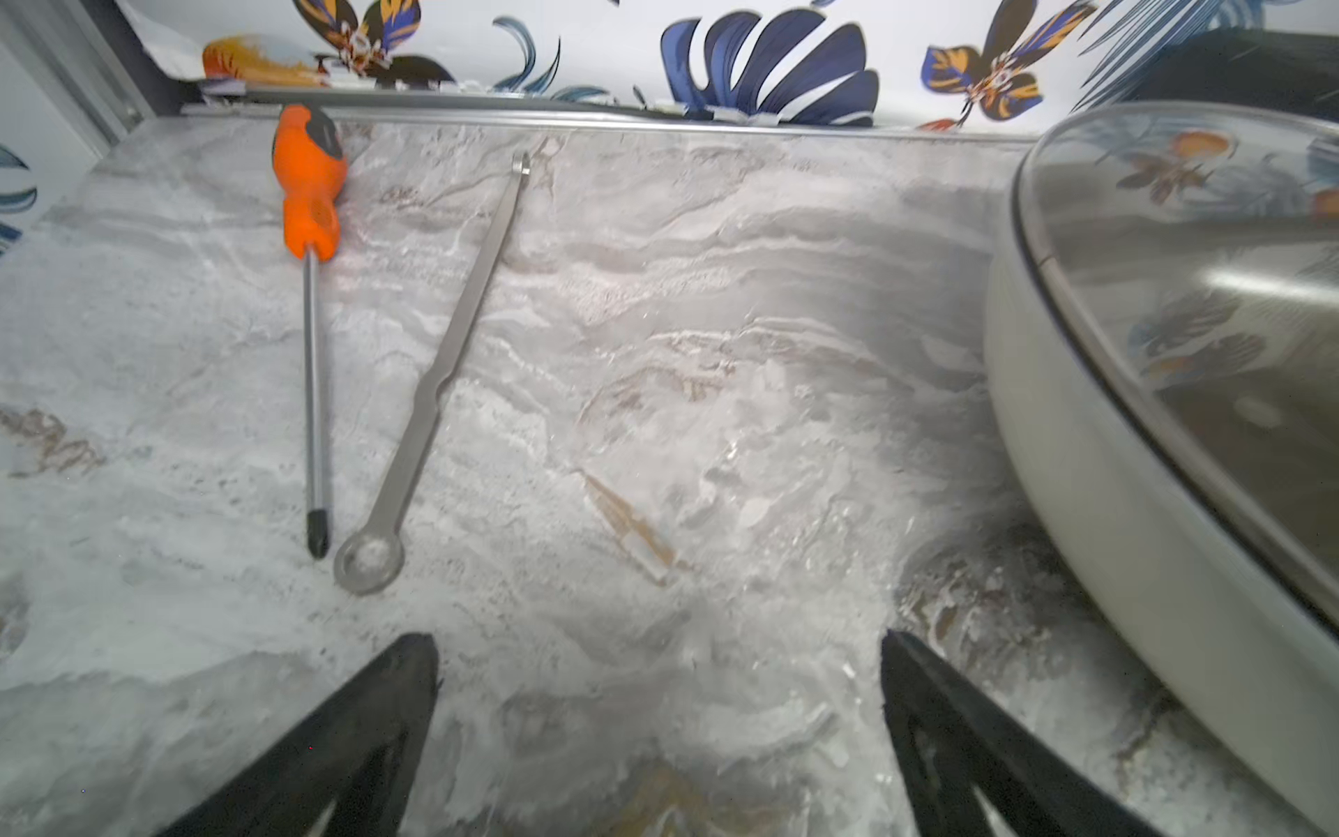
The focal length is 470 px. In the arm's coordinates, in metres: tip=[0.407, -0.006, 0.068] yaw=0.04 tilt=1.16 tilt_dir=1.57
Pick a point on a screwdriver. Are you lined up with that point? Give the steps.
Screwdriver: at (312, 289)
Going straight down, the gripper lands at: (643, 709)
Offset right in the picture ≈ -0.154 m
Offset up in the picture ≈ 0.150 m
Picture right, in the arm's axes = (cos(yaw), sin(yaw)) = (cos(0.04), sin(0.04)) = (0.999, 0.040)
Picture up, in the arm's axes = (-sin(yaw), cos(yaw)) = (-0.040, 0.999)
Move = offset right × picture right + offset up × picture up = -0.154 × (0.999, 0.040) + 0.150 × (-0.040, 0.999) = (-0.160, 0.144) m
Goal = tip + move = (0.407, -0.006) + (-0.160, 0.144) = (0.247, 0.138) m
Distance to move = √((-0.160)² + 0.144²) = 0.215 m
Lined up (within 0.02 m)? 0.215 ≥ 0.02, so no
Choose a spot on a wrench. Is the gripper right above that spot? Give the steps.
Wrench: at (443, 376)
Going straight down, the gripper lands at: (643, 709)
Offset right in the picture ≈ -0.088 m
Offset up in the picture ≈ 0.112 m
Picture right, in the arm's axes = (cos(yaw), sin(yaw)) = (cos(0.04), sin(0.04)) = (0.999, 0.040)
Picture up, in the arm's axes = (-sin(yaw), cos(yaw)) = (-0.040, 0.999)
Move = offset right × picture right + offset up × picture up = -0.088 × (0.999, 0.040) + 0.112 × (-0.040, 0.999) = (-0.092, 0.108) m
Goal = tip + move = (0.407, -0.006) + (-0.092, 0.108) = (0.315, 0.102) m
Distance to move = √((-0.092)² + 0.108²) = 0.142 m
Lined up (within 0.02 m)? 0.142 ≥ 0.02, so no
